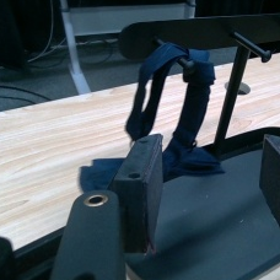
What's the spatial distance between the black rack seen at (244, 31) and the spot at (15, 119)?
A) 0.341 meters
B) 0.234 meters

A)

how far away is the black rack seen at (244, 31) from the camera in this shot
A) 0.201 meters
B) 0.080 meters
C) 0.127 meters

A)

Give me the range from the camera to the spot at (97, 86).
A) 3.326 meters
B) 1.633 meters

B)

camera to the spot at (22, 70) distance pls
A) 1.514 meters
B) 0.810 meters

A)

